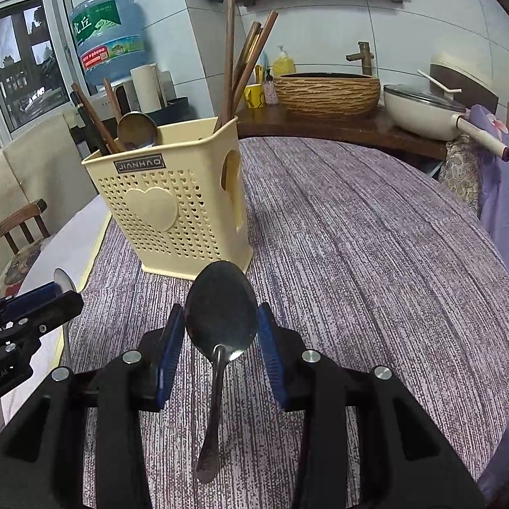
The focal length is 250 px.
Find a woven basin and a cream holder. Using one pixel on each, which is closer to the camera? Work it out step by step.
Woven basin: at (329, 92), depth ~ 55.0 cm
Cream holder: at (172, 204), depth ~ 20.1 cm
Compare the depths: 20.1 < 55.0
Closer: cream holder
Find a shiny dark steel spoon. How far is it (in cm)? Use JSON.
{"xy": [220, 312], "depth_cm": 11.9}
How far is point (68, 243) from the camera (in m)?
0.40
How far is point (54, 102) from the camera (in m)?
0.75
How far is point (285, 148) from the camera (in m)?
0.50
